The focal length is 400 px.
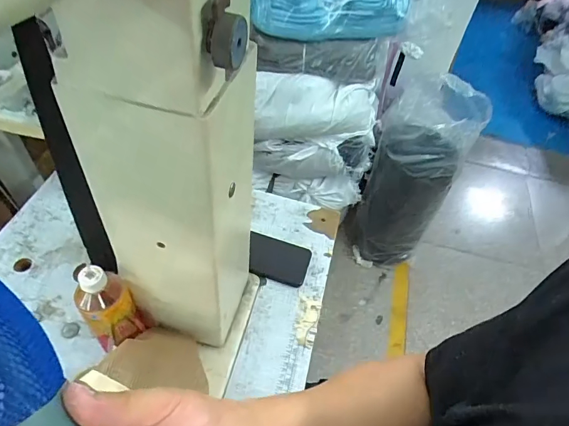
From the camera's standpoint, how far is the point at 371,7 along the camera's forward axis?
906 mm

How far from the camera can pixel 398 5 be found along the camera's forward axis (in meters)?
0.916

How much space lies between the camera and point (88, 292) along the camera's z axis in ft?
1.698

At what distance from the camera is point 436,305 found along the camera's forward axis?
156.3 cm

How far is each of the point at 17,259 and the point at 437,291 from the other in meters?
1.420

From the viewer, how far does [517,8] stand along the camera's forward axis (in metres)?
1.979

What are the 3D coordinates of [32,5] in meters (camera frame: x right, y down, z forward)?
(-0.178, -0.147, 0.285)

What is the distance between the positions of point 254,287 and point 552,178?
1.908 meters

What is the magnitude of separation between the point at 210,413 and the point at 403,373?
19.7 cm

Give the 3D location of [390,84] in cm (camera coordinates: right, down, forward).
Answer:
(35.7, -43.1, 135.5)

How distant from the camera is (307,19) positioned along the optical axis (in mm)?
998

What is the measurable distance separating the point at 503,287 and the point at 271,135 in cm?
109.5

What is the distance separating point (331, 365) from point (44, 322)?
99.3cm

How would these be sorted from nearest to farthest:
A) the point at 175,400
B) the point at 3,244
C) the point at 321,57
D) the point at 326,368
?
the point at 175,400 < the point at 3,244 < the point at 321,57 < the point at 326,368

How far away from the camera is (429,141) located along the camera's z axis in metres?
1.174

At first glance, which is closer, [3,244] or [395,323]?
[3,244]

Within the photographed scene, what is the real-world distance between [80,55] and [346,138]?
1.000m

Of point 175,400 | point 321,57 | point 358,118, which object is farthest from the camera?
point 358,118

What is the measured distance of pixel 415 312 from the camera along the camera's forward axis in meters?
1.547

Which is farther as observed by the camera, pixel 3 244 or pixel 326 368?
pixel 326 368

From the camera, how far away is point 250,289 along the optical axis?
0.730m

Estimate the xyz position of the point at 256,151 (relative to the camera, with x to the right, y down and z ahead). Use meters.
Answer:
(-0.094, -0.208, 1.356)
